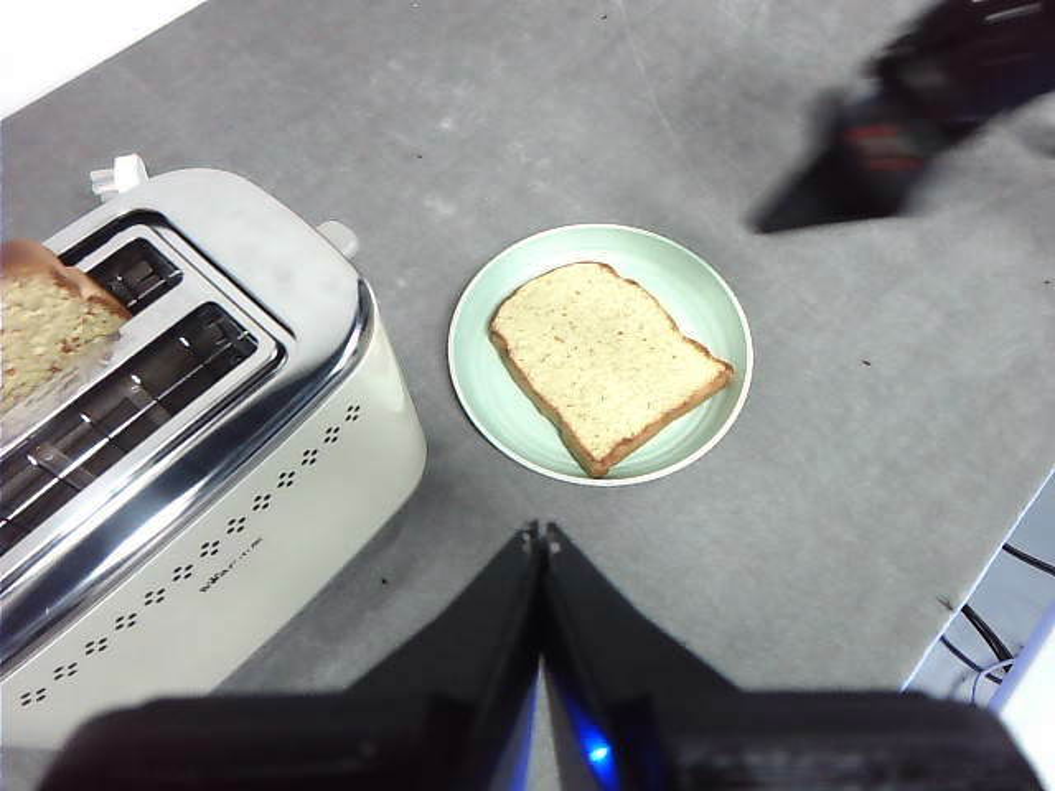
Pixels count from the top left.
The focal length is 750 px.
[request] Between the mint-green plate at x=679, y=279 and the bread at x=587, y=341, which is wider in real life?
[reply] mint-green plate
[request] The mint-green plate at x=679, y=279 stays put while the toaster is moved to it. Is that move closer to the camera or farther from the camera?
[reply] farther
[request] Where the toaster at x=188, y=493 currently is, that's where the bread at x=587, y=341 should go; what's the move in the camera's left/right, up/down and forward/back directions? Give it in cm.
[reply] left: 16.7 / down: 7.4 / back: 21.7
[request] is the mint-green plate at x=679, y=279 left or right of the toaster in this picture?
[reply] right
[request] On screen, must the toaster move down or up to reach the mint-green plate at x=679, y=279?
[reply] up
